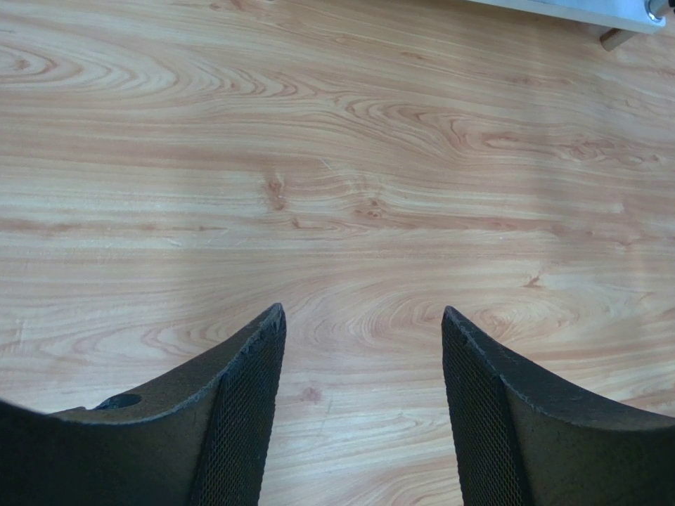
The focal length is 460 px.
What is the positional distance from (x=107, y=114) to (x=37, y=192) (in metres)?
0.076

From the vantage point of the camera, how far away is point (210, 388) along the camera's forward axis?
3.24 inches

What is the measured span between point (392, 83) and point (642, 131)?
376mm

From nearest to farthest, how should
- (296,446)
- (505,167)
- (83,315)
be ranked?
(83,315) < (296,446) < (505,167)

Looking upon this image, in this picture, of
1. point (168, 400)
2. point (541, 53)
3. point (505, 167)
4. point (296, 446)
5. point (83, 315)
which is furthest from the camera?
point (541, 53)

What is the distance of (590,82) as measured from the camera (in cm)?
56.4

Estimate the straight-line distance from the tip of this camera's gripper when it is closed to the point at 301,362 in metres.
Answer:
0.236

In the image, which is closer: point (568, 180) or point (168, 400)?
point (168, 400)

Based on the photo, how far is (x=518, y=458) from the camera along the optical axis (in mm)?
71

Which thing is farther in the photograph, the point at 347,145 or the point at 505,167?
the point at 505,167

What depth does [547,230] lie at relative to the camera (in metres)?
0.492

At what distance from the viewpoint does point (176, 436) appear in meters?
0.064

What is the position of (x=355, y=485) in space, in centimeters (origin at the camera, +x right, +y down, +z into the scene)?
(1.5, 18.9, 36.8)

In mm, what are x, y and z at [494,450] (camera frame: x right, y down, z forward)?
(30, 38, 84)

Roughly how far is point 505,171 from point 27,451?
0.502m

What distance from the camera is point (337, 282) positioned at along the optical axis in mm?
396

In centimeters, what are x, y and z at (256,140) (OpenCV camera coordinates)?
(-6.8, -9.5, 39.4)

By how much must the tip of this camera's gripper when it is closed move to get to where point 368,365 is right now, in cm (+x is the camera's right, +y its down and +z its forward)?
(1.8, 7.7, 24.2)

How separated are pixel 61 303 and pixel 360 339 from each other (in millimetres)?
224

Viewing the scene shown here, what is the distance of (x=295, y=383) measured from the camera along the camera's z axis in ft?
1.205

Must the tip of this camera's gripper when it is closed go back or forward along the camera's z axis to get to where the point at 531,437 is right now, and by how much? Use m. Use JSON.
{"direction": "back", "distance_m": 0.082}

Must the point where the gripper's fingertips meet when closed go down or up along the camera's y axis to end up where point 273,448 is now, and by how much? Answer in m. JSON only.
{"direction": "down", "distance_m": 0.130}

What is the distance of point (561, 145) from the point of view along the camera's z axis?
0.524 meters

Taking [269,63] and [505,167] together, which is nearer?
[269,63]

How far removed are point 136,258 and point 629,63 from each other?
662 mm

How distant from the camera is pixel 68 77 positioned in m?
0.352

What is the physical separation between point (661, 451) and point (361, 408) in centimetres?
35.8
